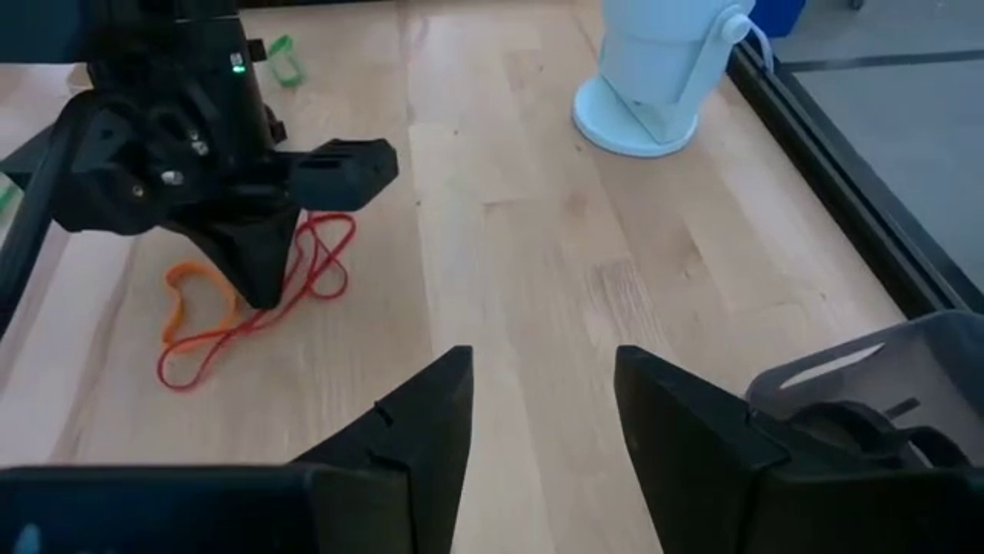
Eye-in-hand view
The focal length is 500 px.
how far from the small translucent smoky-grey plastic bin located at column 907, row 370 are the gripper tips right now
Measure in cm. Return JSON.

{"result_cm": 24.4}

